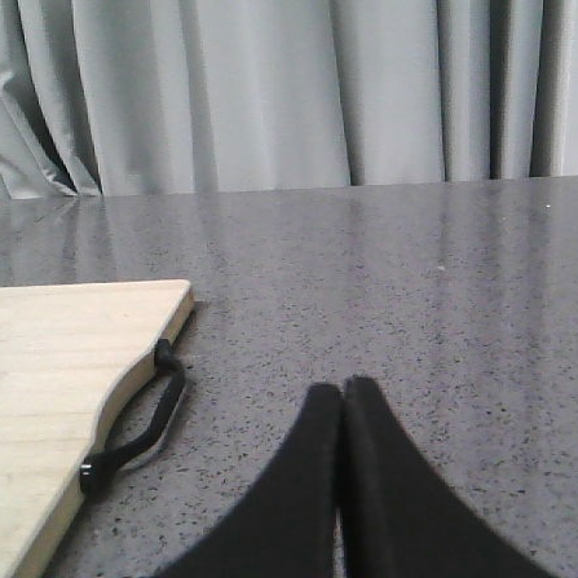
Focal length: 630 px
**Question:** In order to align with the black strap handle at 101,467, should the arm translate left or right?
**Answer:** Left.

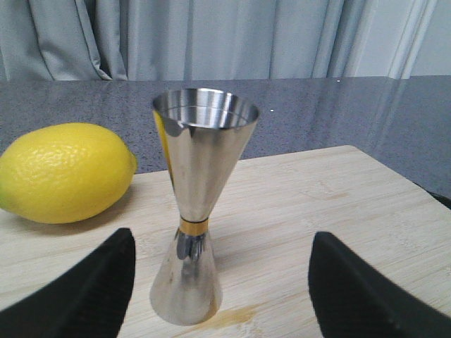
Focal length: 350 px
**Question:** In order to align with the lemon, should the arm translate left or right?
**Answer:** Left.

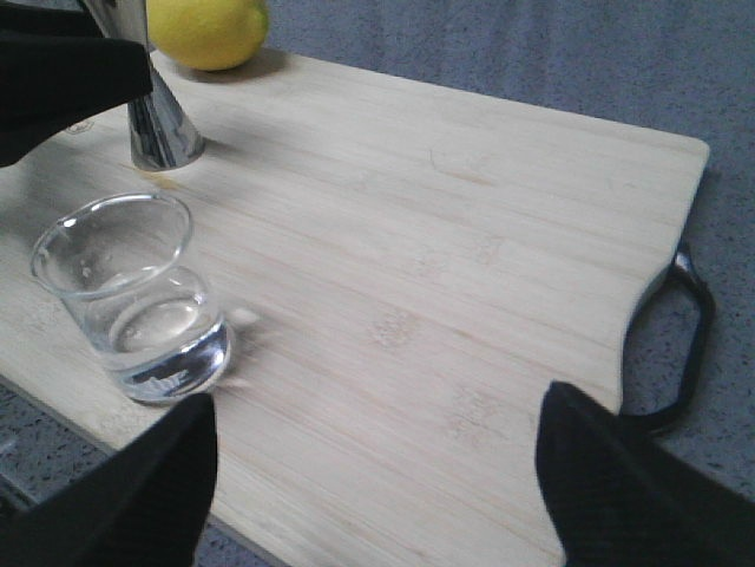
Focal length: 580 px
**Question:** In order to align with the lemon, should the arm translate left or right?
**Answer:** Left.

